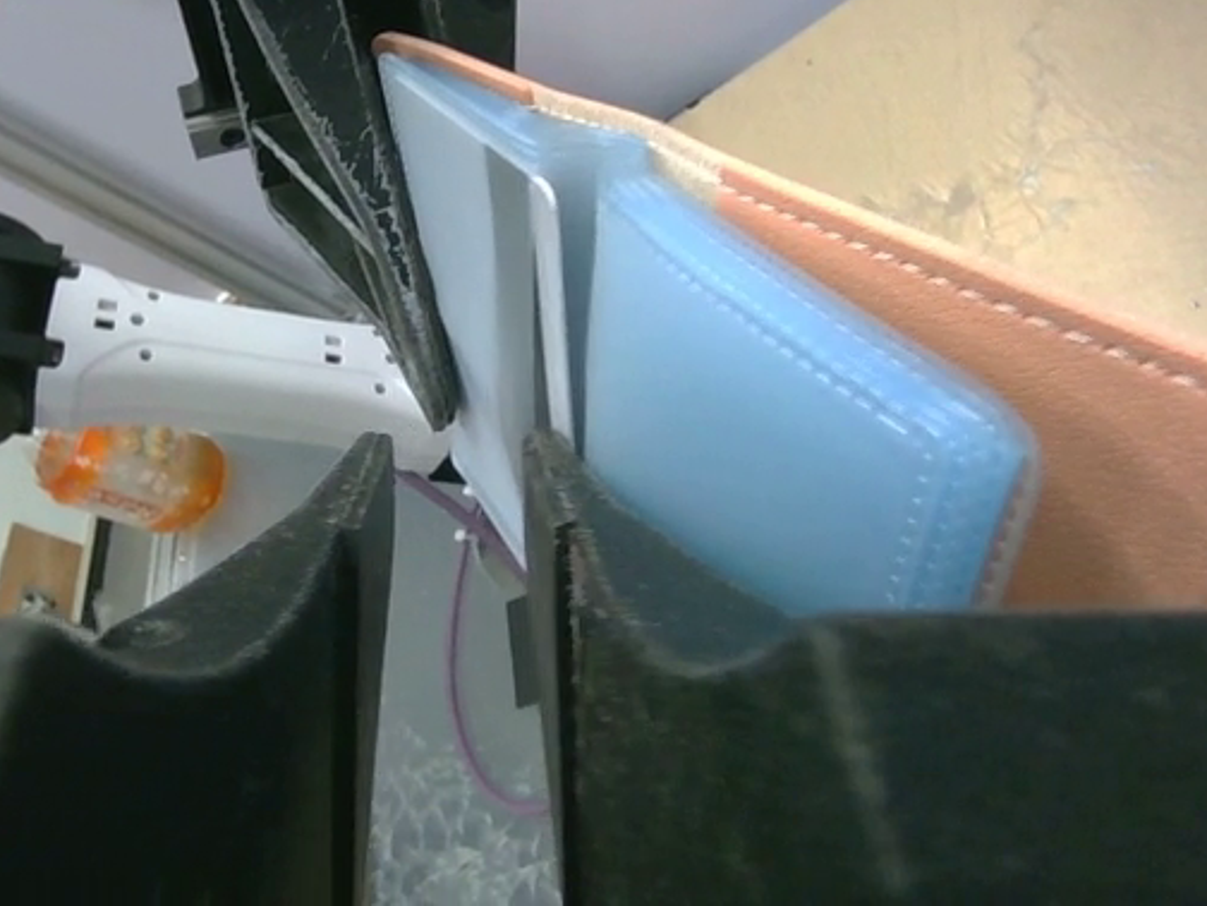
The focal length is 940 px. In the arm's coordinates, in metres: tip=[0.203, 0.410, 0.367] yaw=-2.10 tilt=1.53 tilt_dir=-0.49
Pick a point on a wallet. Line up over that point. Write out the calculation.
Wallet: at (791, 439)
Spot straight below the gripper: (1095, 768)
Offset right in the image ~ 0.058 m (measured in the arm's xy plane; from this camera angle, the point appears left of the landing spot)
Offset up in the image ~ -0.026 m (measured in the arm's xy plane; from this camera angle, the point appears above the landing spot)
Image right, in the arm's axes = (cos(yaw), sin(yaw)) = (cos(-2.10), sin(-2.10)) = (-0.505, -0.863)
Image up, in the arm's axes = (-sin(yaw), cos(yaw)) = (0.863, -0.505)
Move = offset right * image right + offset up * image up = 0.058 * (-0.505, -0.863) + (-0.026) * (0.863, -0.505) = (-0.052, -0.037) m
Goal = tip + move = (0.203, 0.410) + (-0.052, -0.037) = (0.151, 0.373) m
Distance to move = sqrt((-0.052)**2 + (-0.037)**2) = 0.064 m
Lined up before moving (within 0.02 m)? 0.064 >= 0.02, so no
